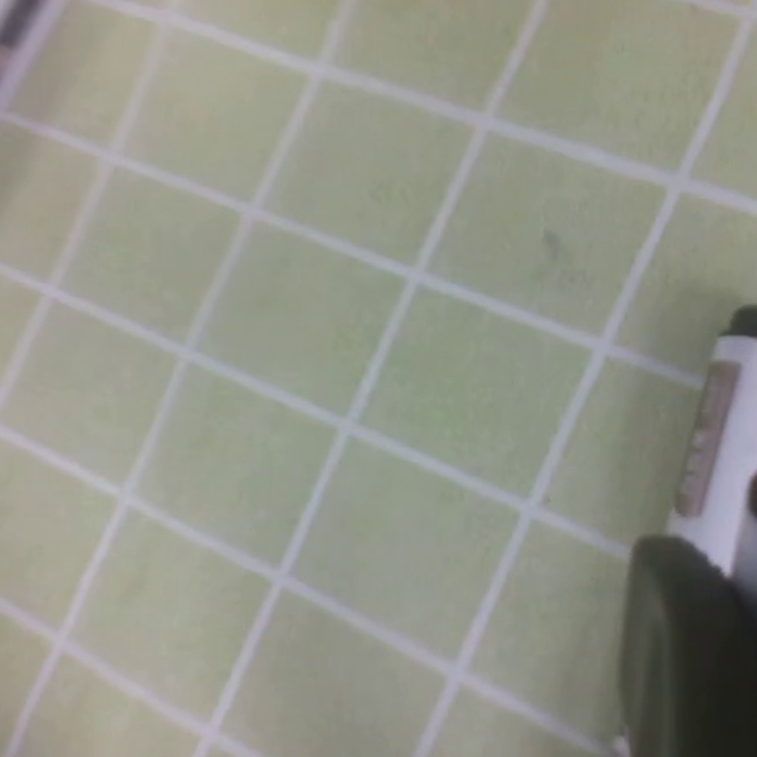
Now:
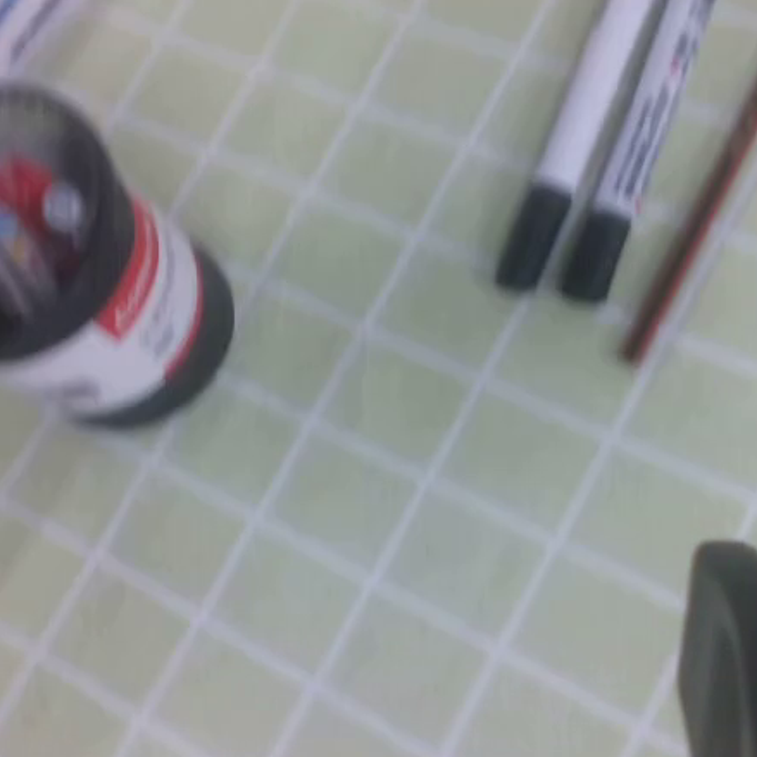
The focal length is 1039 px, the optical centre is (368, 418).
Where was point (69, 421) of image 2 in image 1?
out of view
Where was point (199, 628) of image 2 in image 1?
out of view
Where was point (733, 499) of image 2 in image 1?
out of view
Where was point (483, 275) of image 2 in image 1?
out of view
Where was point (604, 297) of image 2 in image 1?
out of view
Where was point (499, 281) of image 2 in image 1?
out of view
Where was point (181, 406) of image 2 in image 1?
out of view
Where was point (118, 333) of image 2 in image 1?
out of view
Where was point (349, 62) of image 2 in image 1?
[288, 488]
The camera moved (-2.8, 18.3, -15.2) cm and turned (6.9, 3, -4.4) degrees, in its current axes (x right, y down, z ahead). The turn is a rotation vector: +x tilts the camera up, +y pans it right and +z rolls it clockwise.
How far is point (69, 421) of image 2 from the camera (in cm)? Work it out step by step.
In image 1: out of view, so can't triangulate
Depth by eye ≈ 39.2 cm
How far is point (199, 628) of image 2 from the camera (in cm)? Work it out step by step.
In image 1: out of view, so can't triangulate
Depth by eye ≈ 35.7 cm
